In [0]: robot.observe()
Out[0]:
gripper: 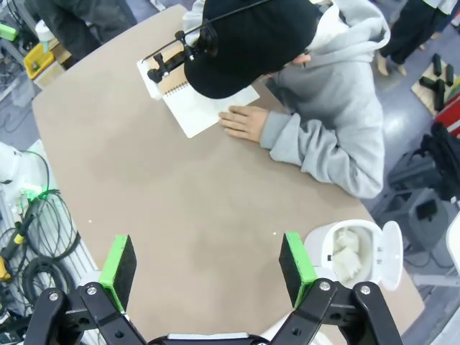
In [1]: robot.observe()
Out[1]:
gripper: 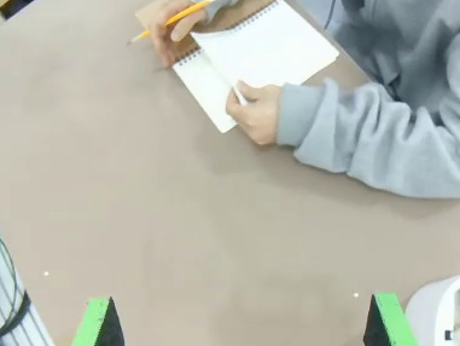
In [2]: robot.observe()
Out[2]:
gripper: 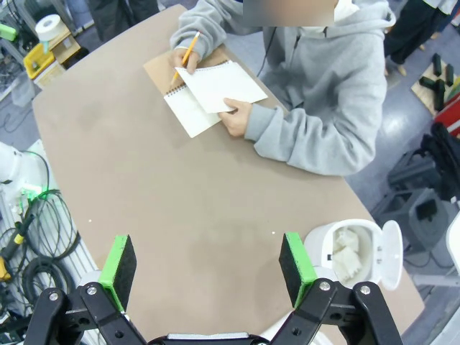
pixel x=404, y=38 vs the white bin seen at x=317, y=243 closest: The white bin seen at x=317, y=243.
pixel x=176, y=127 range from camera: 62 cm.
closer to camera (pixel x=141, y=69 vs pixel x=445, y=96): Pixel x=141, y=69.
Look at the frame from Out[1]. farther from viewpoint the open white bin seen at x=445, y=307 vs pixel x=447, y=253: Pixel x=447, y=253.
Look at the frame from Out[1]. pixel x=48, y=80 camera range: 70 cm.
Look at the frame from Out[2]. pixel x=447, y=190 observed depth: 103 cm.
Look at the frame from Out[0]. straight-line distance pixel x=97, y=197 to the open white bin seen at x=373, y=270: 62 cm.
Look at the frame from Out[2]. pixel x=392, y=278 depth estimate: 34 cm.
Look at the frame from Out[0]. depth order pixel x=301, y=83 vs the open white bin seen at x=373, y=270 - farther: Pixel x=301, y=83.
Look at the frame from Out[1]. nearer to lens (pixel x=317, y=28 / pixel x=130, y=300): Pixel x=130, y=300.
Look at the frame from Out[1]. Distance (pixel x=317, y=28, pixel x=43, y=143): 47 cm.
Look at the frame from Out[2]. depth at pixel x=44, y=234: 69 cm.
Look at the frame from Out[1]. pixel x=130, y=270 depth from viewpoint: 58 cm.
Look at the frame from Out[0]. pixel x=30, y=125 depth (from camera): 161 cm.
